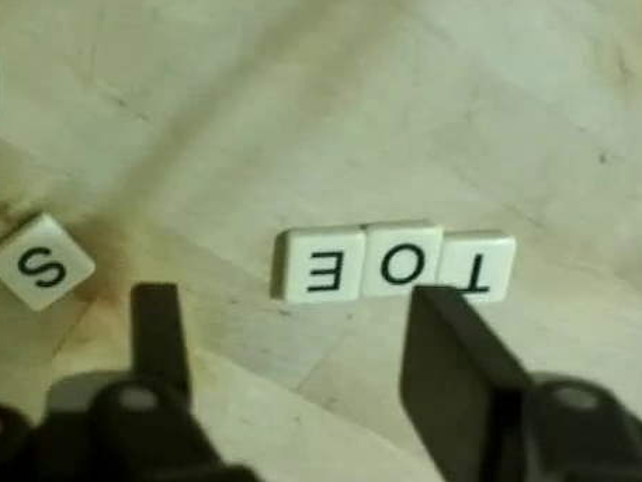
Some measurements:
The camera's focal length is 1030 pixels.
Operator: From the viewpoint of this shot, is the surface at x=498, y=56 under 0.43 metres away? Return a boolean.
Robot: True
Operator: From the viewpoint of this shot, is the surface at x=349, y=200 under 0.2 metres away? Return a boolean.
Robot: False
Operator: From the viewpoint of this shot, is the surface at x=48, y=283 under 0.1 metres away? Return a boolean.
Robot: False
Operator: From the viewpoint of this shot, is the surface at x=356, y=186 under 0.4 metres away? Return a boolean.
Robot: True
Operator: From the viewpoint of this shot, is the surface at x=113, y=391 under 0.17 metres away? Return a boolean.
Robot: True
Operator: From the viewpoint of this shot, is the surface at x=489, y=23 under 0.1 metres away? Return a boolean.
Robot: False
